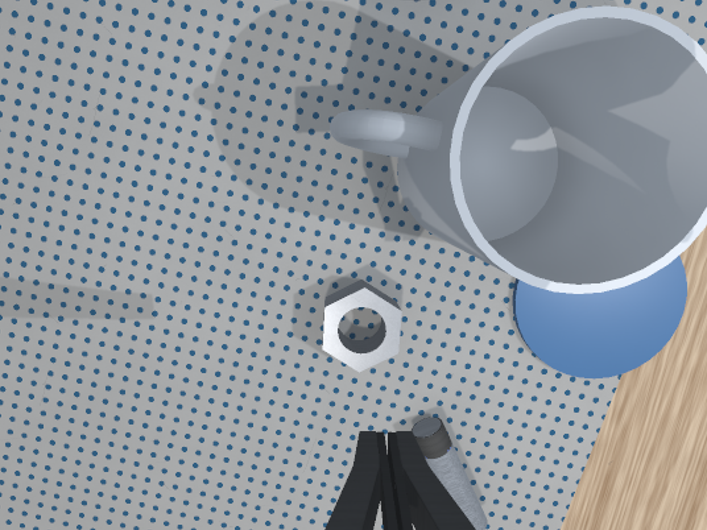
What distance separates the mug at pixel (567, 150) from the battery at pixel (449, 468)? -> 6.8 inches.
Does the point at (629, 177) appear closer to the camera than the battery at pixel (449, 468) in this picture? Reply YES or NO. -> YES.
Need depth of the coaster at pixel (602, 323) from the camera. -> 10.4 inches.
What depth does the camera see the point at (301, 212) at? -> 9.7 inches.
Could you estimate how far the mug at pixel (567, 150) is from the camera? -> 9.3 inches.
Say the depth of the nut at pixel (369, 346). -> 9.8 inches.
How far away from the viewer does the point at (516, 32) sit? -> 9.4 inches.
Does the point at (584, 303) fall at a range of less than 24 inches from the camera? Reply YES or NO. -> YES.
